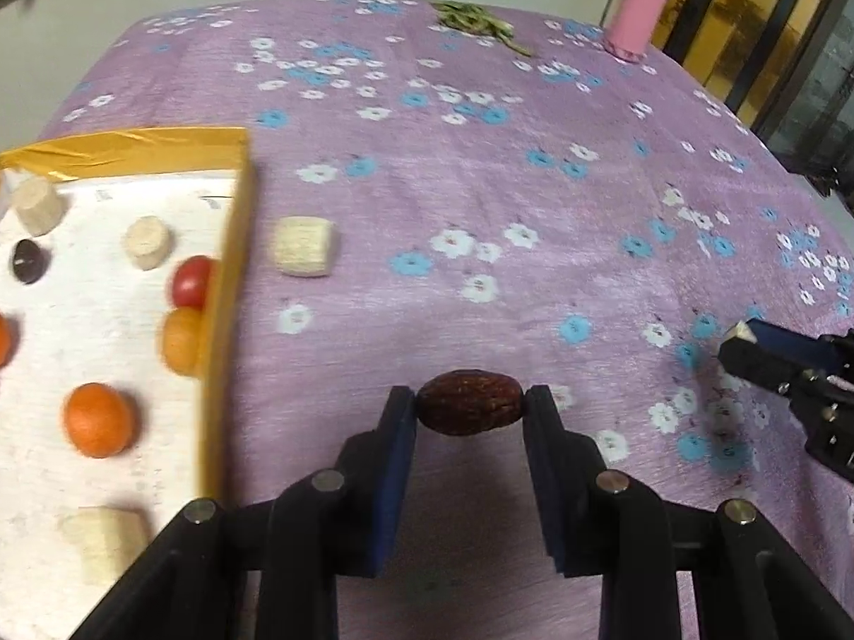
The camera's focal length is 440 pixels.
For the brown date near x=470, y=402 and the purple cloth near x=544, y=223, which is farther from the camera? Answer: The purple cloth
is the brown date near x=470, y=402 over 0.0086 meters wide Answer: Yes
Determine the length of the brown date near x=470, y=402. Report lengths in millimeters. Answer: 29 millimeters
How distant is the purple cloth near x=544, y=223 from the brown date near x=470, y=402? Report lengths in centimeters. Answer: 20 centimeters
